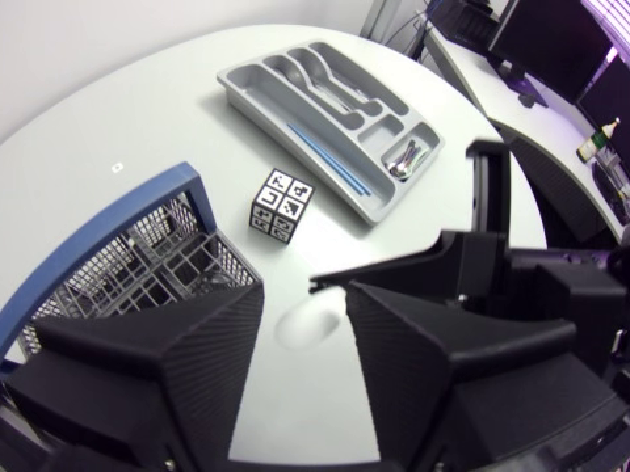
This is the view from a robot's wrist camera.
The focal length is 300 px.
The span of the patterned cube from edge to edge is 5.8 centimeters.
